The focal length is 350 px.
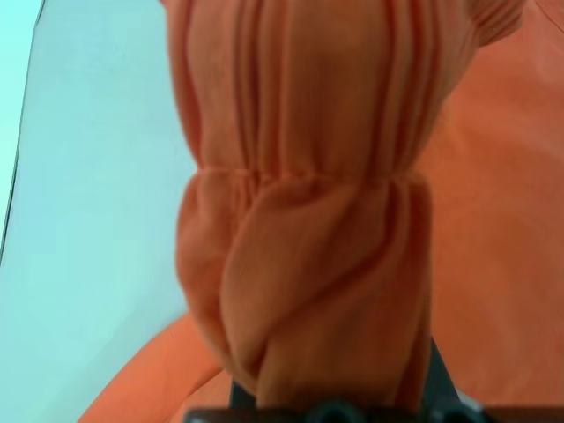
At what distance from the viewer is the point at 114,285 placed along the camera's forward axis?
22.1cm

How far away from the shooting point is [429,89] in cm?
6.8

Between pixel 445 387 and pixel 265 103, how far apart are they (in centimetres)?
6.5

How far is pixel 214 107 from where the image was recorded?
71 mm

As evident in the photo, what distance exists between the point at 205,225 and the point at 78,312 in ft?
0.630

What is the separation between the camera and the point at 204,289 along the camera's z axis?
0.247ft

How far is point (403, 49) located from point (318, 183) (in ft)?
0.096

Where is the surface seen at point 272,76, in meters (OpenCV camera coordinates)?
(-0.002, -0.026, 0.066)

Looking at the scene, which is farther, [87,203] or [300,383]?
[87,203]

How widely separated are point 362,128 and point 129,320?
197mm

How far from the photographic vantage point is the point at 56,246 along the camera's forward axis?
9.32 inches

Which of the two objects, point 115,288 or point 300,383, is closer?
point 300,383

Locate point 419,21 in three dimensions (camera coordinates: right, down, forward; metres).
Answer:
(0.025, -0.035, 0.063)

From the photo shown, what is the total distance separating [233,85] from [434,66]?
0.039m

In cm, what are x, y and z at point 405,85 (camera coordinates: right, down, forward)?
(2.4, -2.4, 6.7)

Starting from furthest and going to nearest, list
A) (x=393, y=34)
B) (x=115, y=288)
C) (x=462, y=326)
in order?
(x=115, y=288), (x=462, y=326), (x=393, y=34)

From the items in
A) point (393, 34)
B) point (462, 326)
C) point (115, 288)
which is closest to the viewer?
point (393, 34)

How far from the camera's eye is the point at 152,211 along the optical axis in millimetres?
233

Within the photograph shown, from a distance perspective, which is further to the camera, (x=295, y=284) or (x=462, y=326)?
(x=462, y=326)

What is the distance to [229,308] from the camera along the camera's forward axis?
6.9 centimetres

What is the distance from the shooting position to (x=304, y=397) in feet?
0.211

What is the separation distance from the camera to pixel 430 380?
68mm
